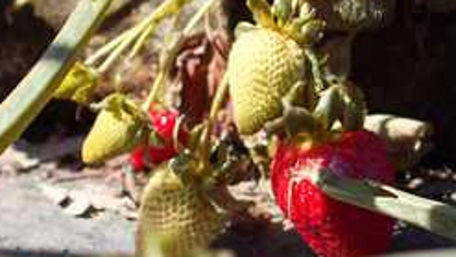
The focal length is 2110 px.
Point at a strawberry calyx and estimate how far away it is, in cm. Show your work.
Location: (283, 17)
Opposite edges: (248, 6), (324, 30)
Size in the image = √((324 − 248)² + (30 − 6)²) = 80 px
Physical size ≈ 2.4 cm
Depth = focal length × physical size ÷ size in the image = 2110 × 2.4 ÷ 80 = 63.3 cm
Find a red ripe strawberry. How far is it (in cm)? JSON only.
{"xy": [324, 209], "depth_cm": 62.0}
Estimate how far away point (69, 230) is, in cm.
69.9
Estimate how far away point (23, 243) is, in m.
0.686
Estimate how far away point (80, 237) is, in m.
0.692
